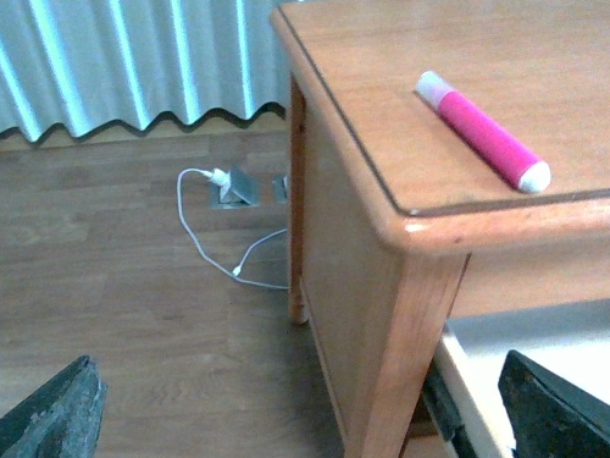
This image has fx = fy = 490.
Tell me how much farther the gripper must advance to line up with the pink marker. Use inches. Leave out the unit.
6.9

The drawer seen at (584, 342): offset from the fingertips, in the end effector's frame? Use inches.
right by 11.2, down by 7.4, forward by 10.1

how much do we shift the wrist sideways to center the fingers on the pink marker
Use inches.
right by 5.1

